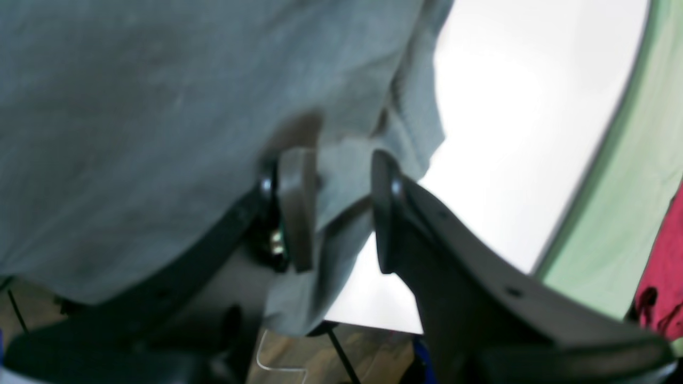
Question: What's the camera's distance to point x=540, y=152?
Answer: I'd say 8.9 inches.

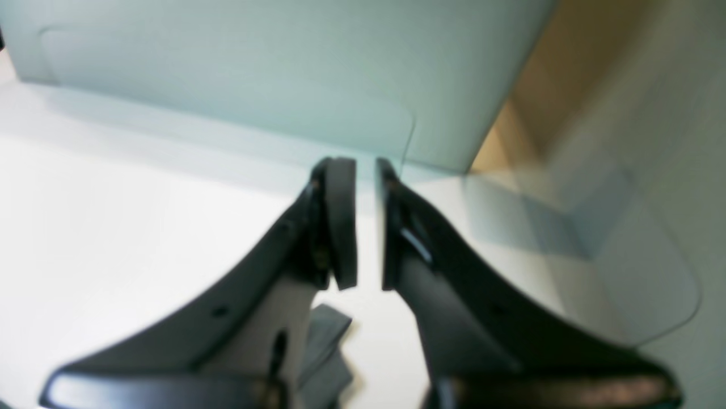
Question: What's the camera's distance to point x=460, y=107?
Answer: I'd say 15.7 inches.

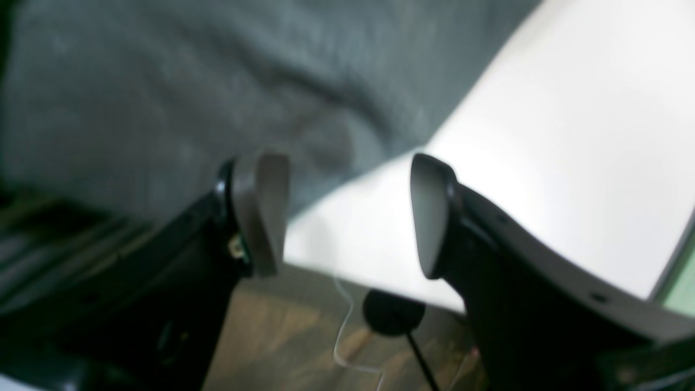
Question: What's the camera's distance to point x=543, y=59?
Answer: I'd say 5.8 inches.

